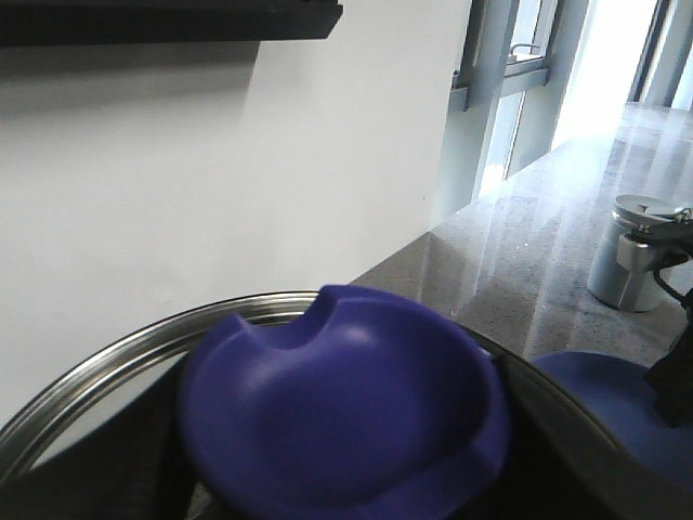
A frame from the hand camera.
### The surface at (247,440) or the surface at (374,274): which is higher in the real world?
Of the surface at (247,440) and the surface at (374,274), the surface at (247,440) is higher.

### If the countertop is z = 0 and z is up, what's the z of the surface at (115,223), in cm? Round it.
Measured up from the countertop, the surface at (115,223) is at 18 centimetres.

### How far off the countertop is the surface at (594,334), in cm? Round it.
Measured up from the countertop, the surface at (594,334) is at 0 centimetres.

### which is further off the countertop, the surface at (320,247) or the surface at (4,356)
The one that's higher is the surface at (4,356).

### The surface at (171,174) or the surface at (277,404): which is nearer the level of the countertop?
The one that's lower is the surface at (171,174).

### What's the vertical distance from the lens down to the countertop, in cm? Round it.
The camera is 34 centimetres above the countertop.

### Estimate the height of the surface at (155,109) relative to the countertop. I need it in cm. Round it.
Measured up from the countertop, the surface at (155,109) is at 25 centimetres.

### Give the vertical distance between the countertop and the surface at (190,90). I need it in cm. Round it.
Measured up from the countertop, the surface at (190,90) is at 26 centimetres.

